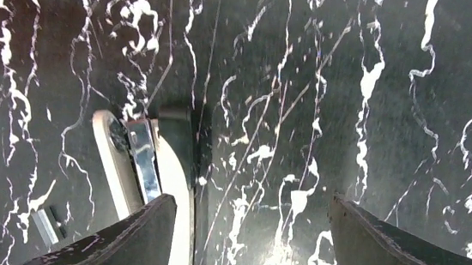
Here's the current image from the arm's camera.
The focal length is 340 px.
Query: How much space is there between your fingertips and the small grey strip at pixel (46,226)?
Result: Approx. 9.2 inches
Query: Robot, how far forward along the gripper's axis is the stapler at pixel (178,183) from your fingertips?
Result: Approx. 2.7 inches
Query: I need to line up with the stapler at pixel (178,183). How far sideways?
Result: 2.2 inches left
